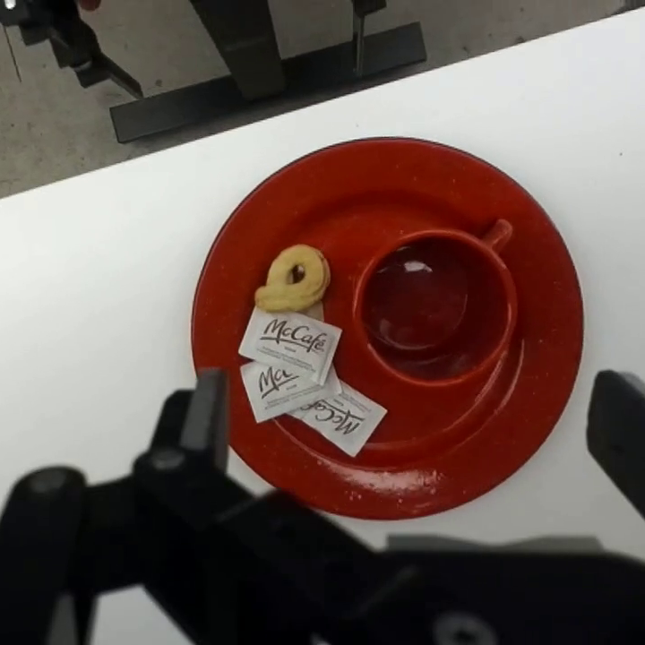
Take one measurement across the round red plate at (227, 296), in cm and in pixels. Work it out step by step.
True size ≈ 26.1 cm
Edges: (307, 155), (472, 499)
Size in pixels = √((472 - 307)² + (499 - 155)²) = 382 px
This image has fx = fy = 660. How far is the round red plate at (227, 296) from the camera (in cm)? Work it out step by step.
Depth = focal length × true size / size in pixels = 660 × 26.1 / 382 = 45.1 cm
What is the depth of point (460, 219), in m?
0.444
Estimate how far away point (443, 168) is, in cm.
42.9
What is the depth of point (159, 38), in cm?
145.7
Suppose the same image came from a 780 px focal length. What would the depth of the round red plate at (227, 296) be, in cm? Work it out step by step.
Depth = focal length × true size / size in pixels = 780 × 26.1 / 382 = 53.3 cm
